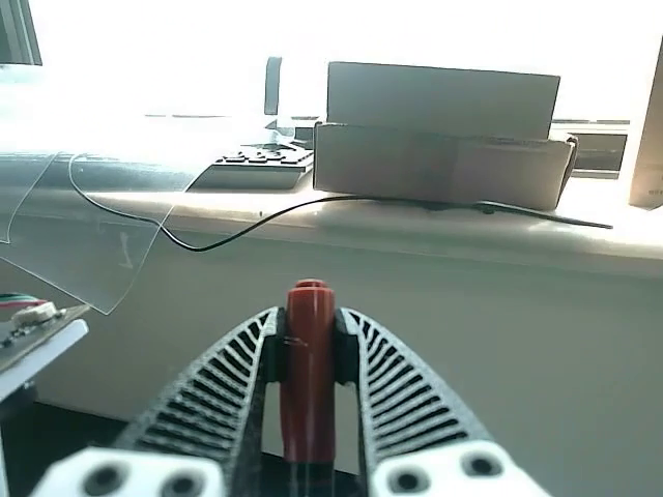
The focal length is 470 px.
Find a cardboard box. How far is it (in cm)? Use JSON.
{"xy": [376, 161], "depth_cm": 34.8}
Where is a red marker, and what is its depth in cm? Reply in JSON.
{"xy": [307, 388], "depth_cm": 12.6}
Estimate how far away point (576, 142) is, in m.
0.321
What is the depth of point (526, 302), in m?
0.335
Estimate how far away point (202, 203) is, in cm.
38.0
